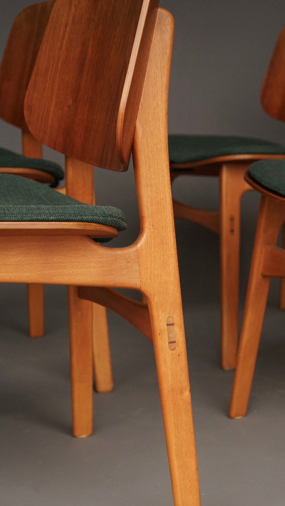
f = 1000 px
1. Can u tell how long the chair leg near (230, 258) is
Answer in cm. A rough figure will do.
The estimate for the length of the chair leg near (230, 258) is 41 cm.
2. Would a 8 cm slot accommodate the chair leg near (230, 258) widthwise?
yep
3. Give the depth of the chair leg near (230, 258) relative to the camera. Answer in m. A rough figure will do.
The chair leg near (230, 258) is at a depth of 2.00 m.
